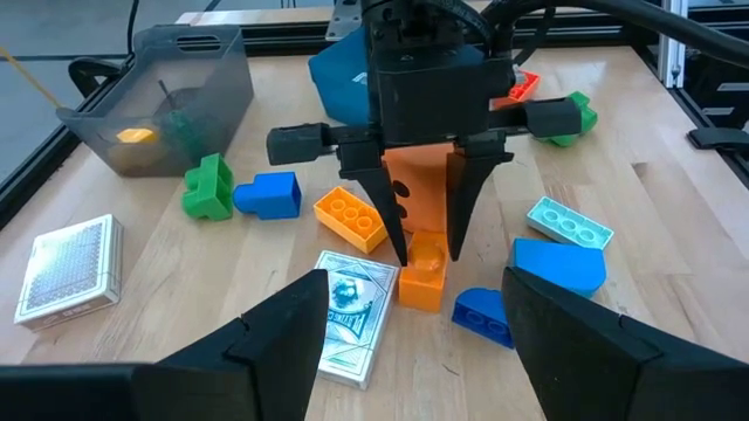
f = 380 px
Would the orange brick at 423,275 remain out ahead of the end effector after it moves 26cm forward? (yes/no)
no
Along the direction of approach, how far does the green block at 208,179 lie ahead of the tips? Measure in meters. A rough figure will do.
I'd say 0.25m.
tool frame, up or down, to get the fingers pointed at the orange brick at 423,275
It's down.
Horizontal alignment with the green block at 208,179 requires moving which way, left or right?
Left for the green block at 208,179.
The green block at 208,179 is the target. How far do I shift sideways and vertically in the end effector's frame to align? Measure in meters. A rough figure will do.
Go 0.17m to the left and 0.04m down.
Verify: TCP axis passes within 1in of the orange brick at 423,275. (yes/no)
no
